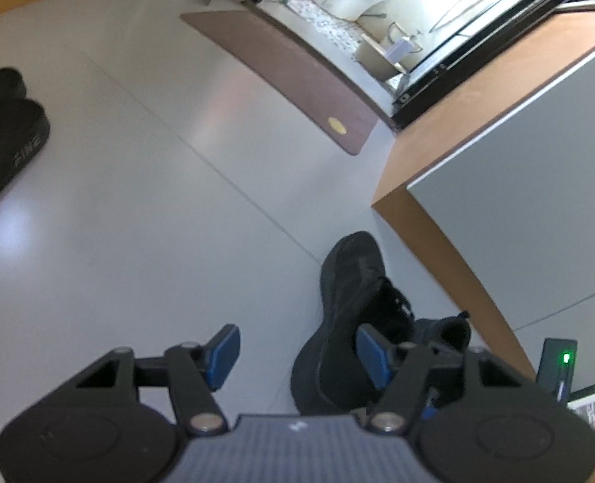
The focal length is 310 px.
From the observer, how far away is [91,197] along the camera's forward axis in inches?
11.42

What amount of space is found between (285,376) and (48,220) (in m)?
0.32

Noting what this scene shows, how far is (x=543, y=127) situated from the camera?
355 millimetres

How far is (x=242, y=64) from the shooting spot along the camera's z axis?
1.964ft

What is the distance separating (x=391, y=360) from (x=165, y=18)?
2.617 ft

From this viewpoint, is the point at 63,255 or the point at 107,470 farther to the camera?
the point at 63,255

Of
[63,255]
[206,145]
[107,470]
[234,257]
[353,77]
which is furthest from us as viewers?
[353,77]

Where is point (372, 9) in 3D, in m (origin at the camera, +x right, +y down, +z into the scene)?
(0.590, -1.854, 1.881)

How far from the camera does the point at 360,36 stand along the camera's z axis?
5.738 ft

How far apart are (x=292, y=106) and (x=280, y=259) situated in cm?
38.1

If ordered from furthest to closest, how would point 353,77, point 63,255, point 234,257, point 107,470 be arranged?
point 353,77 → point 234,257 → point 63,255 → point 107,470

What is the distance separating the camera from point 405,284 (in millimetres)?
565

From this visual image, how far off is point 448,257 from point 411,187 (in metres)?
0.18

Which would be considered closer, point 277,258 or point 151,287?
point 151,287

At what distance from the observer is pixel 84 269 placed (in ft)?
0.84

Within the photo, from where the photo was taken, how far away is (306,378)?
1.027 feet

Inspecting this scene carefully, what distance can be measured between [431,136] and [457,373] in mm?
665

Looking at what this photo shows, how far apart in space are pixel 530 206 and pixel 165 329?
1.972 feet

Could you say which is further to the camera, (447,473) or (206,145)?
(206,145)

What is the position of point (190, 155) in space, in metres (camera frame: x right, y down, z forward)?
(-0.149, -0.122, 0.402)

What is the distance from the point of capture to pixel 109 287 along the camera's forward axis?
26.5cm

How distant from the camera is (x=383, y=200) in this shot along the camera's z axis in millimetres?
592

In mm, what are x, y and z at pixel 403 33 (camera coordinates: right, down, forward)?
(747, -1500, 1739)
